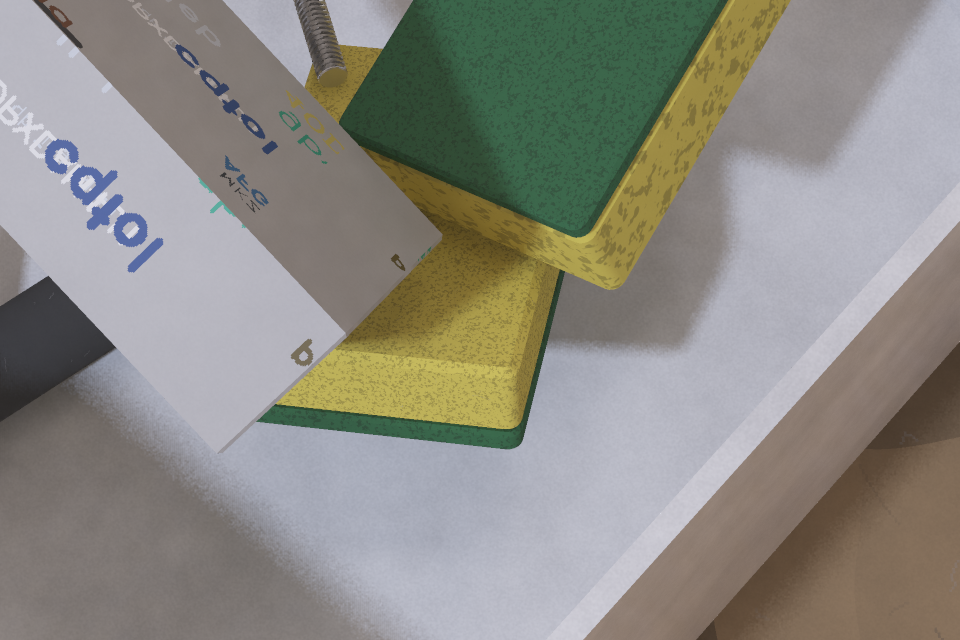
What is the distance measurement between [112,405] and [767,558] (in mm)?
174

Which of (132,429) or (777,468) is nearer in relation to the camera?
(777,468)

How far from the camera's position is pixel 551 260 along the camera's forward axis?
0.880 meters

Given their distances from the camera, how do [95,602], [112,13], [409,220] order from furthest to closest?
[95,602] > [409,220] > [112,13]

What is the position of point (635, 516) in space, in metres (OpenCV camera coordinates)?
(0.040, 0.051, 0.960)

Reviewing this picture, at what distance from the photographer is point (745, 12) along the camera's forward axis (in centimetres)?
87.6

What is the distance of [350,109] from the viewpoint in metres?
0.879

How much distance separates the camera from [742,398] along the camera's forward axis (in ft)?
3.197

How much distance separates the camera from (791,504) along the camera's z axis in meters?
0.921

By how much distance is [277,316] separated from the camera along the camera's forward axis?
2.529 ft

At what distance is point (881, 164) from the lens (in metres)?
1.003

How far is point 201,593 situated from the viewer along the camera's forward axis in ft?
3.094

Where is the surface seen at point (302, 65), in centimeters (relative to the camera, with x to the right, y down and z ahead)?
(-4.8, -6.9, 100.2)

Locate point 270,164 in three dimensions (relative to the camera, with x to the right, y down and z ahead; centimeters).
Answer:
(-4.5, -3.4, 80.5)

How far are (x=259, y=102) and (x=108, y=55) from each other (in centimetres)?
5.9

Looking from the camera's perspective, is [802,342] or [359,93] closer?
[359,93]

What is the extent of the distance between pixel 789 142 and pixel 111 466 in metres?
0.204

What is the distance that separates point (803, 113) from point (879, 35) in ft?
0.107

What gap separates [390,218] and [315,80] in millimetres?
107

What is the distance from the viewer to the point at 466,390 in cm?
86.9

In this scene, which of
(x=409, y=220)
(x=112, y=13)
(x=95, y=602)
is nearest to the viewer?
(x=112, y=13)

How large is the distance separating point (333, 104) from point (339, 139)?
0.266 feet

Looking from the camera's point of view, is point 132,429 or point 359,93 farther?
point 132,429
